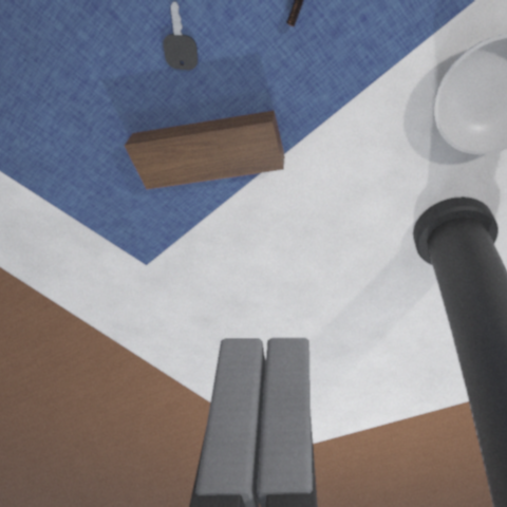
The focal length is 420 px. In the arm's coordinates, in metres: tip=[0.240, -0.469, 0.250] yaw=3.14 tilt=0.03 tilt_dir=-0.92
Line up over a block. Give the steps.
Block: pixel (207, 150)
Spot straight below the gripper: (297, 31)
Gap right in the picture ~ -0.084 m
Gap up in the picture ~ -0.094 m
Picture right, in the arm's axes = (cos(yaw), sin(yaw)) = (cos(3.14), sin(3.14)) = (-1.000, 0.002)
Picture up, in the arm's axes = (-sin(yaw), cos(yaw)) = (-0.002, -1.000)
Move = gap right * picture right + gap up * picture up = -0.084 * (-1.000, 0.002) + (-0.094) * (-0.002, -1.000) = (0.084, 0.094) m
Target = tip + move = (0.240, -0.469) + (0.084, 0.094) = (0.324, -0.375) m
Distance to move = sqrt(0.084**2 + 0.094**2) = 0.126 m
Lined up already (within 0.02 m)? 0.126 >= 0.02, so no
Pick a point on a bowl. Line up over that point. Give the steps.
Bowl: pixel (498, 93)
Spot straight below the gripper: (297, 31)
Gap right in the picture ~ 0.176 m
Gap up in the picture ~ -0.049 m
Picture right, in the arm's axes = (cos(yaw), sin(yaw)) = (cos(3.14), sin(3.14)) = (-1.000, 0.002)
Picture up, in the arm's axes = (-sin(yaw), cos(yaw)) = (-0.002, -1.000)
Move = gap right * picture right + gap up * picture up = 0.176 * (-1.000, 0.002) + (-0.049) * (-0.002, -1.000) = (-0.176, 0.049) m
Target = tip + move = (0.240, -0.469) + (-0.176, 0.049) = (0.064, -0.420) m
Distance to move = sqrt((-0.176)**2 + 0.049**2) = 0.183 m
Lined up already (within 0.02 m)? 0.183 >= 0.02, so no
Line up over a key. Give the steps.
Key: pixel (180, 45)
Spot straight below the gripper: (297, 31)
Gap right in the picture ~ -0.097 m
Gap up in the picture ~ -0.010 m
Picture right, in the arm's axes = (cos(yaw), sin(yaw)) = (cos(3.14), sin(3.14)) = (-1.000, 0.002)
Picture up, in the arm's axes = (-sin(yaw), cos(yaw)) = (-0.002, -1.000)
Move = gap right * picture right + gap up * picture up = -0.097 * (-1.000, 0.002) + (-0.010) * (-0.002, -1.000) = (0.097, 0.010) m
Target = tip + move = (0.240, -0.469) + (0.097, 0.010) = (0.337, -0.459) m
Distance to move = sqrt(0.097**2 + 0.010**2) = 0.098 m
Lined up already (within 0.02 m)? 0.098 >= 0.02, so no
